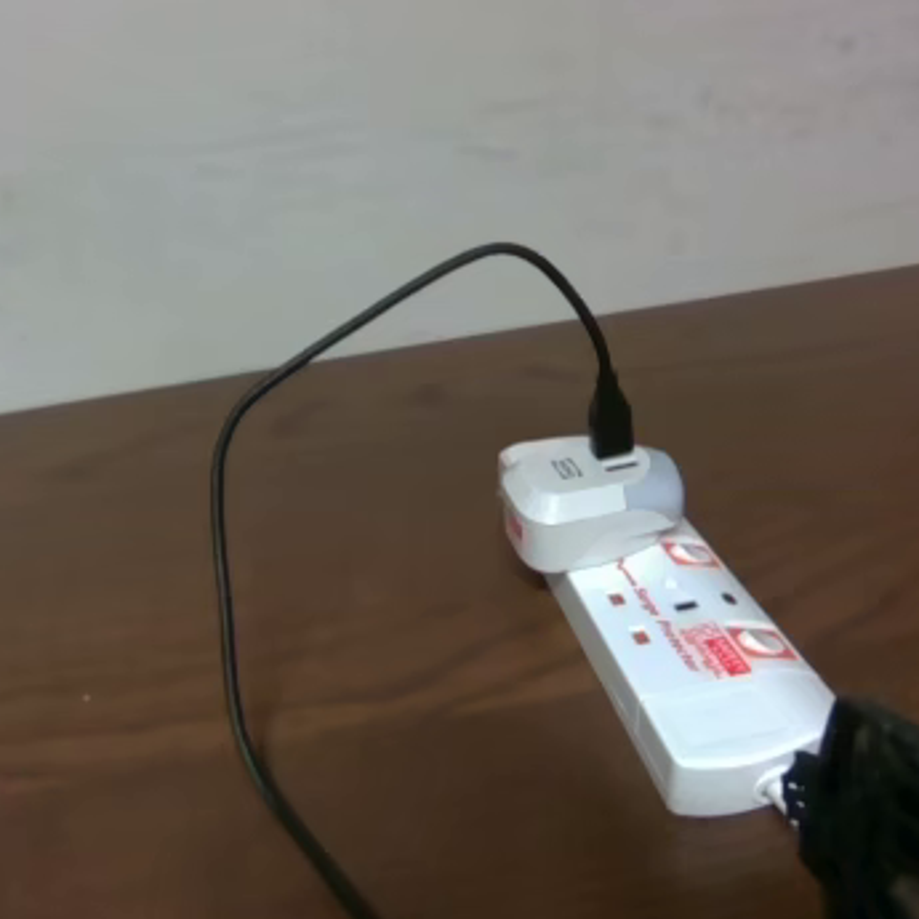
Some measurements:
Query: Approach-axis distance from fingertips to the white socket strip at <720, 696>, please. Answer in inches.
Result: Roughly 6in ahead of the tips.
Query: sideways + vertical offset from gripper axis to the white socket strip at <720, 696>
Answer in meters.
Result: Move the gripper 0.12m to the right and 0.11m down.
